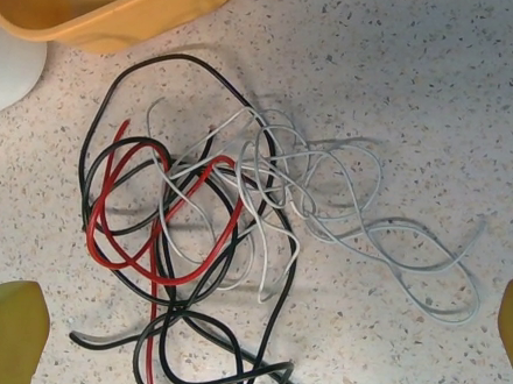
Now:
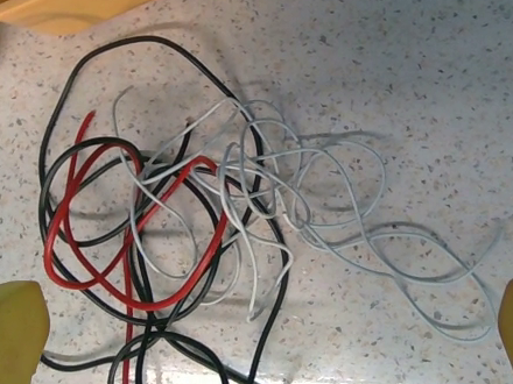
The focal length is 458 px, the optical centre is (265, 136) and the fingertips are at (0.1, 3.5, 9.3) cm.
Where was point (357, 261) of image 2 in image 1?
[358, 251]
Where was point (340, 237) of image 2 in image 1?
[342, 230]
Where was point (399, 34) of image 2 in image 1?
[395, 54]
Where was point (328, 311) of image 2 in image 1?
[331, 297]
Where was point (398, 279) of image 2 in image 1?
[393, 268]
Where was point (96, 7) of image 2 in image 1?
[135, 30]
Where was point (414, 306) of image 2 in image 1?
[408, 293]
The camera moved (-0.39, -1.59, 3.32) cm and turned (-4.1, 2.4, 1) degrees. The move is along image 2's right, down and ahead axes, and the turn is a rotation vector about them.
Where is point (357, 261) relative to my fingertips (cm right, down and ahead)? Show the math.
Same point in image 1: (358, 251)
Lens distortion: small
Corrected for the turn = (358, 251) rotated by (4.1, -2.4, -1) degrees = (339, 215)
Shift in y = 215 - 261 = -46 px
Pixels from centre = 215 - 136 = 79 px
Depth = (focal length * move down - pixels from centre * move ahead) / shift = (458 * (-1.59) - 79 * 3.32) / (-46) = (-728.22 - 262.28) / (-46) = -990.5 / (-46) = 21.5 cm
Right of the camera = (x - centre x) * depth / focal length = (357 - 265) * 21.5 / 458 = 4.3 cm
Down from the camera = (y - centre y) * depth / focal length = (261 - 136) * 21.5 / 458 = 5.9 cm
From the fingertips = (right, down, depth) - fingertips = (4.3, 5.9, 21.5) - (0.1, 3.5, 9.3) = (4.2, 2.4, 12.2) cm
Between the fingers? no
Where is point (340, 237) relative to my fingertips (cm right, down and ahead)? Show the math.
Same point in image 1: (342, 230)
Lens distortion: small
Corrected for the turn = (342, 230) rotated by (4.1, -2.4, -1) degrees = (323, 195)
Shift in y = 195 - 237 = -42 px
Pixels from centre = 195 - 136 = 59 px
Depth = (focal length * move down - pixels from centre * move ahead) / shift = (458 * (-1.59) - 59 * 3.32) / (-42) = (-728.22 - 195.88) / (-42) = -924.1 / (-42) = 22.0 cm
Right of the camera = (x - centre x) * depth / focal length = (340 - 265) * 22.0 / 458 = 3.6 cm
Down from the camera = (y - centre y) * depth / focal length = (237 - 136) * 22.0 / 458 = 4.9 cm
From the fingertips = (right, down, depth) - fingertips = (3.6, 4.9, 22.0) - (0.1, 3.5, 9.3) = (3.5, 1.4, 12.7) cm
Between the fingers? no
